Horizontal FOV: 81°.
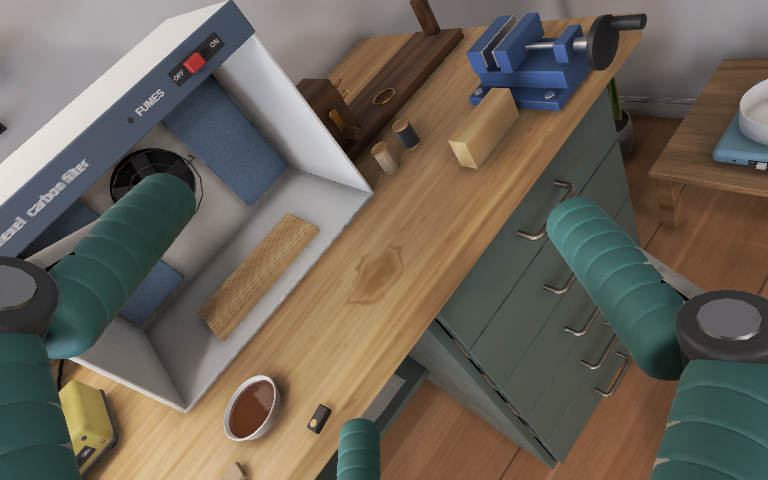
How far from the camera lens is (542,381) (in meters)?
0.832

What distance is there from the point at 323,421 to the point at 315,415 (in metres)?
0.011

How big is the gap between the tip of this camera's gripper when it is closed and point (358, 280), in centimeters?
43.2

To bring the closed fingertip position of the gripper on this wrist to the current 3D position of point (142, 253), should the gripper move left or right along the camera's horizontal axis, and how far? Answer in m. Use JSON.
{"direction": "left", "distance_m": 0.041}

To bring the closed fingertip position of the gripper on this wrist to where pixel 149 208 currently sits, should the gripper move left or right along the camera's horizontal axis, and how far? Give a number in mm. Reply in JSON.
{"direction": "left", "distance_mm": 44}

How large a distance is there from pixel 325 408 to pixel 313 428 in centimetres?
2.1

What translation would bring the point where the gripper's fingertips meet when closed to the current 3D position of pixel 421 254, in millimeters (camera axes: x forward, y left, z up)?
(404, -48, -1)

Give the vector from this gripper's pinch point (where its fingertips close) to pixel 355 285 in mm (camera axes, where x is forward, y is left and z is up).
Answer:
(427, 31, -40)

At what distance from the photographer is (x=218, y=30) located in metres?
0.463

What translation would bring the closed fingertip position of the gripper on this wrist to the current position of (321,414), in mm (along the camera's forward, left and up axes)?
(323, 58, -158)

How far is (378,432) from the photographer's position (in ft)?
0.506

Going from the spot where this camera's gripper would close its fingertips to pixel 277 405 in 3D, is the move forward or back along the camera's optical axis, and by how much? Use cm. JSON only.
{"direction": "forward", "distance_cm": 36.1}

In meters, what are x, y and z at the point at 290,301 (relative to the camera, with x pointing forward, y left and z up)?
(0.601, 0.124, -0.082)

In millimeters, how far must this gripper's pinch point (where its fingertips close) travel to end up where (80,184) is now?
414

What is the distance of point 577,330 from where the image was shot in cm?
86.7

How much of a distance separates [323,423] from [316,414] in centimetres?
1.1

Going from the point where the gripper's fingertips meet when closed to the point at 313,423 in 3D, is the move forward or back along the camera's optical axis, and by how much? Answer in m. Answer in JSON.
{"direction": "forward", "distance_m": 0.321}

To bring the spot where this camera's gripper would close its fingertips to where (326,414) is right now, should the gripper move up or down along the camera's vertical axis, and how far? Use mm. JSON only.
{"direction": "down", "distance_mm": 158}

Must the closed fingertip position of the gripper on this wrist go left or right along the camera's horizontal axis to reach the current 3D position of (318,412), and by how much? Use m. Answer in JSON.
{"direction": "left", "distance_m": 0.062}

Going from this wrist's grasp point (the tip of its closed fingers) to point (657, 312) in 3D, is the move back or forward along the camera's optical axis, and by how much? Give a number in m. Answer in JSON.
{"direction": "back", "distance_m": 0.053}
